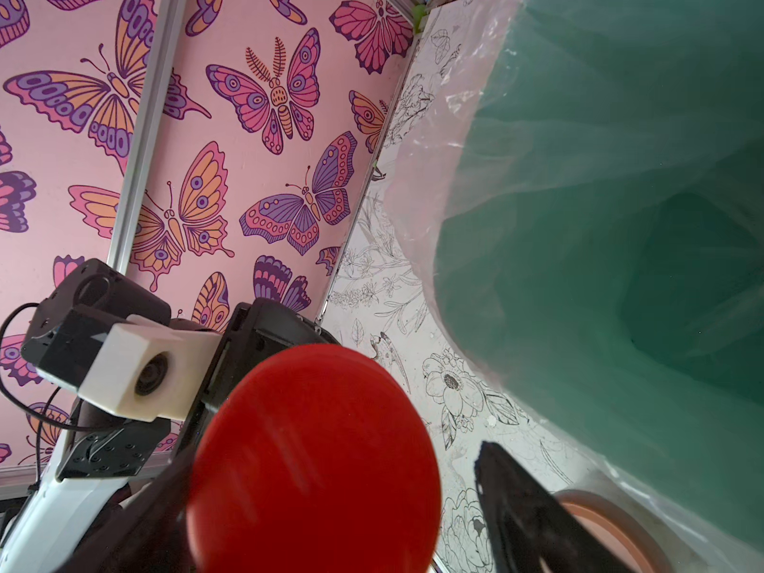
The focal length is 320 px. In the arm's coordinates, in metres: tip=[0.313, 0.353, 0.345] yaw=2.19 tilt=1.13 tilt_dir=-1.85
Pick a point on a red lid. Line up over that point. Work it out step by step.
Red lid: pixel (317, 461)
Going straight down, the gripper lands at: (642, 423)
Gap right in the image: about 0.012 m, ignoring height (the point only appears left of the landing spot because of the viewpoint)
Gap up in the image: about 0.004 m
Image right, in the arm's axes = (cos(yaw), sin(yaw)) = (cos(2.19), sin(2.19)) = (-0.580, 0.814)
Image up, in the arm's axes = (-sin(yaw), cos(yaw)) = (-0.814, -0.580)
Move = gap right * image right + gap up * image up = 0.012 * (-0.580, 0.814) + 0.004 * (-0.814, -0.580) = (-0.010, 0.007) m
Goal = tip + move = (0.313, 0.353) + (-0.010, 0.007) = (0.303, 0.360) m
Distance to move = sqrt((-0.010)^2 + 0.007^2) = 0.012 m
Already lined up (within 0.02 m)? 0.012 < 0.02, so yes
